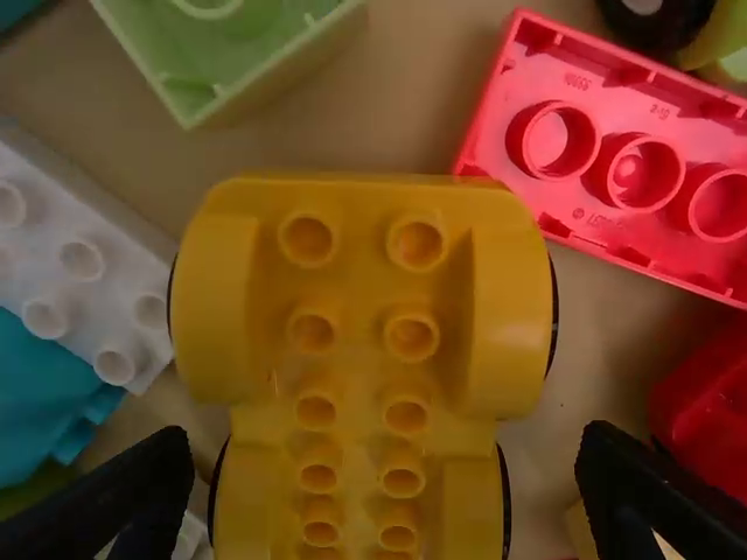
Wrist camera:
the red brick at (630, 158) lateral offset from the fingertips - 4.5 cm to the right
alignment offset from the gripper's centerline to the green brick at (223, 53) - 2.6 cm to the left, then 7.4 cm up
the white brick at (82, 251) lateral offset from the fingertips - 6.0 cm to the left
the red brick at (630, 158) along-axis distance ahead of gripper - 1.5 cm
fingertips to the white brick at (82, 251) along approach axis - 1.3 cm
